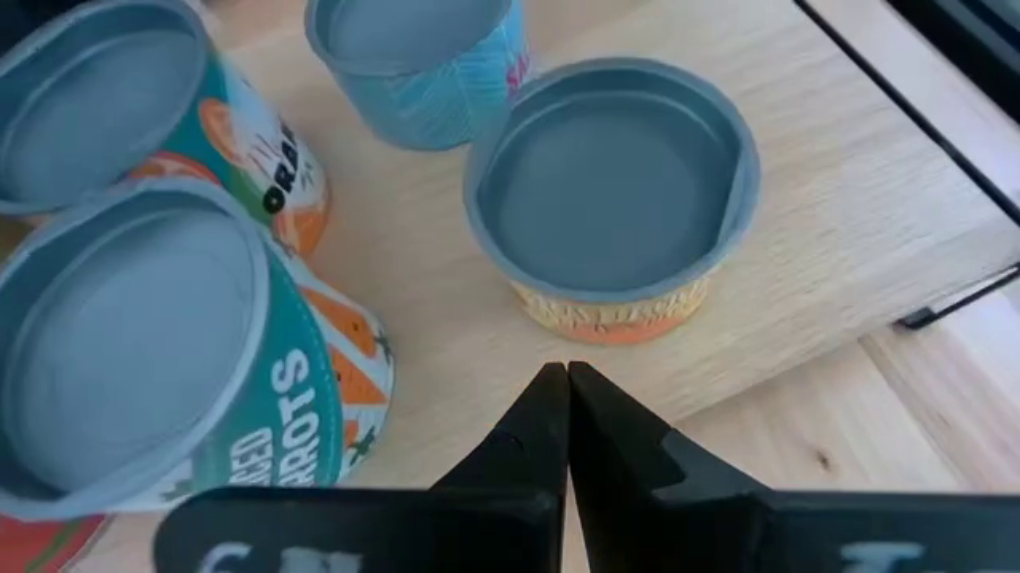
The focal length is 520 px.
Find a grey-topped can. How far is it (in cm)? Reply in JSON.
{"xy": [426, 61], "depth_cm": 13.9}
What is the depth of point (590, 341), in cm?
13.3
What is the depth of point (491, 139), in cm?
12.4
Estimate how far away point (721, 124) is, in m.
0.115
